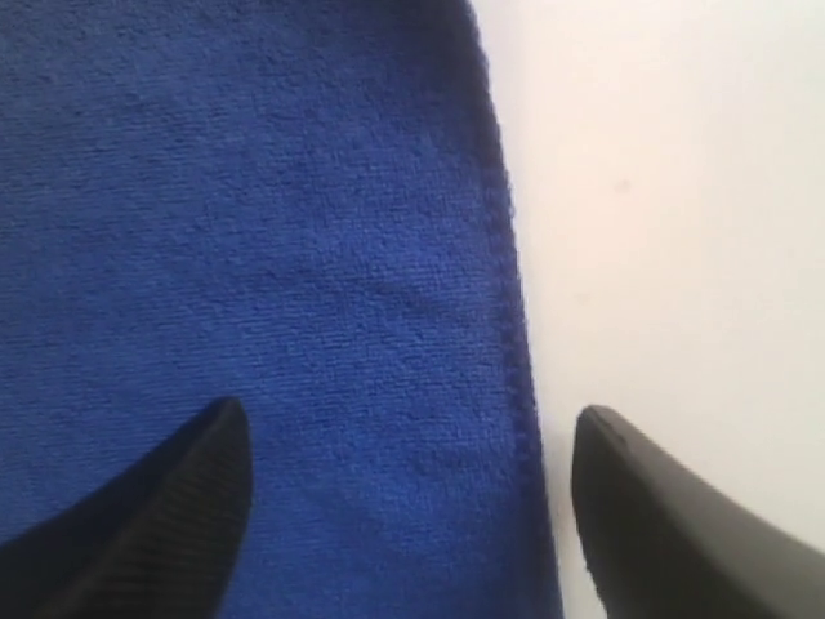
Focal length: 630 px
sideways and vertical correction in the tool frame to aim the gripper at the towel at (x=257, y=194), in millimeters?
left by 31 millimeters, then up by 43 millimeters
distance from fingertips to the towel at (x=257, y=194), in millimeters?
61 millimeters
